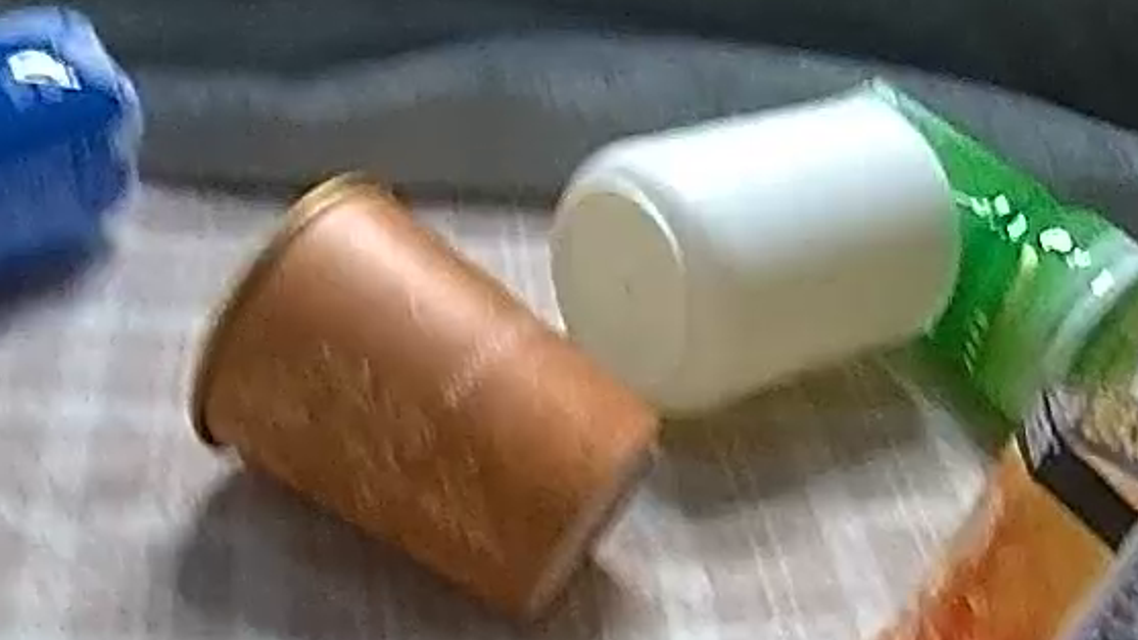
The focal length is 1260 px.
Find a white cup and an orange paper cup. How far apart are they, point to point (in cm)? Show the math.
White cup: pixel (744, 256), depth ~ 28.6 cm
Orange paper cup: pixel (368, 367), depth ~ 24.6 cm
Gap in the image plane ~ 9.1 cm
Depth gap = 28.6 - 24.6 = 4.0 cm
Distance = sqrt(gap in the image plane**2 + depth gap**2) = sqrt(9.1**2 + 4.0**2) = 9.9 cm
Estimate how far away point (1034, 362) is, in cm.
31.4
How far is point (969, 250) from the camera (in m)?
0.328
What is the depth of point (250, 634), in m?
0.261
